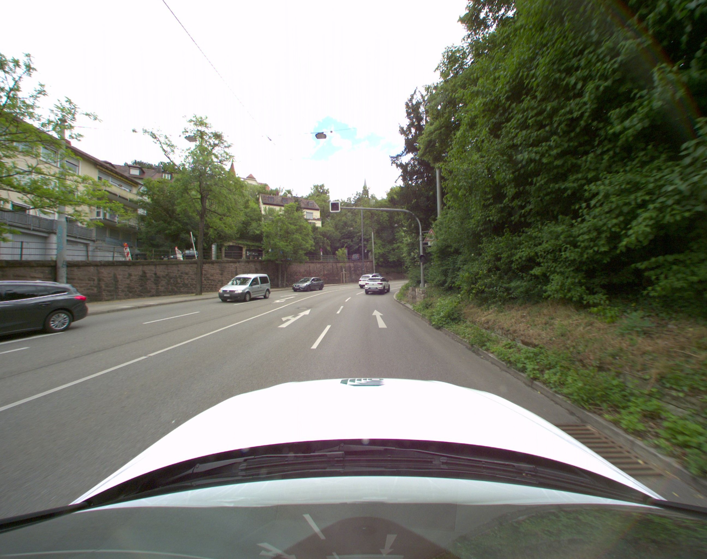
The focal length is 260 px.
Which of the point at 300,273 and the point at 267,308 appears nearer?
the point at 267,308

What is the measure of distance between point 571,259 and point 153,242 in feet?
118

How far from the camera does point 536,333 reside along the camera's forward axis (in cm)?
471

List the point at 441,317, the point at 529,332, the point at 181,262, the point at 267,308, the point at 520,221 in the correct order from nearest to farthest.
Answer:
the point at 529,332, the point at 520,221, the point at 441,317, the point at 267,308, the point at 181,262

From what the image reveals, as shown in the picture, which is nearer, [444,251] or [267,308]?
[444,251]

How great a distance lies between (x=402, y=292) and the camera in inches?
760

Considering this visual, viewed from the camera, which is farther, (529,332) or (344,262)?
(344,262)

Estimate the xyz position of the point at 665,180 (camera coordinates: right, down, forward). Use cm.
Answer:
(359, -113, 309)

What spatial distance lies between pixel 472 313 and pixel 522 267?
1.71 metres

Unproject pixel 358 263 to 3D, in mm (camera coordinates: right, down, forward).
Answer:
(-35, -2681, 48793)

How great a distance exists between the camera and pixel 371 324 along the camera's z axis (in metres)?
9.13

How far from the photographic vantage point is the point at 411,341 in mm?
6591

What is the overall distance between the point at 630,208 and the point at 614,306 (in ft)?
5.37

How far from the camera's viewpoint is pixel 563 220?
4.76 m

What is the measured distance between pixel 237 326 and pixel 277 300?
30.9 ft

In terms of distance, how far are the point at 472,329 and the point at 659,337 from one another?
361 cm

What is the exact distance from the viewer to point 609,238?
3959mm

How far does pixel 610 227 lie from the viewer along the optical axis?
390 cm

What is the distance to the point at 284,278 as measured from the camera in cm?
3264

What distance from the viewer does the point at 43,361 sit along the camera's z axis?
5.03 m

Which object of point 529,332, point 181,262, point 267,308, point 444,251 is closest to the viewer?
point 529,332

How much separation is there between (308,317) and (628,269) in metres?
9.20

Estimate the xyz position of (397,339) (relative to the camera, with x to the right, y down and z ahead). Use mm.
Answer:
(966, 1532, 6632)
